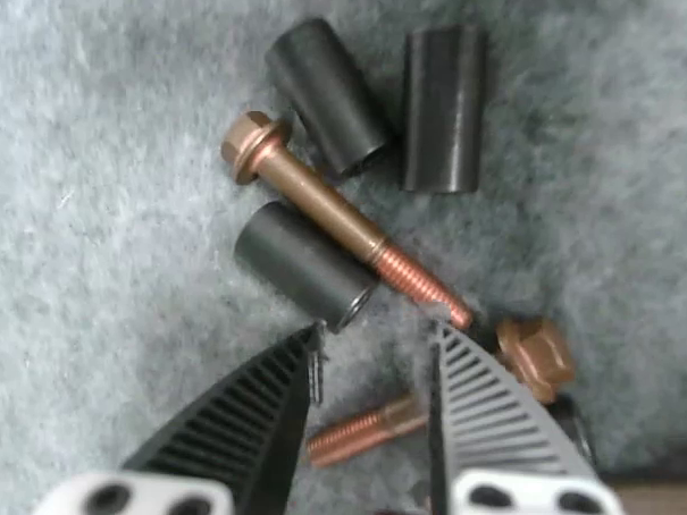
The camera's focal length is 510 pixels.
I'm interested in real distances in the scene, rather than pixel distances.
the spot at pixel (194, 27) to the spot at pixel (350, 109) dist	0.048 m
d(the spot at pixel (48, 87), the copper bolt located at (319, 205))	0.090 m
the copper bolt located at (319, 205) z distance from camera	0.125 m
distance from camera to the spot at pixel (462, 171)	0.114 m
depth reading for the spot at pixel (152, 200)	0.144 m
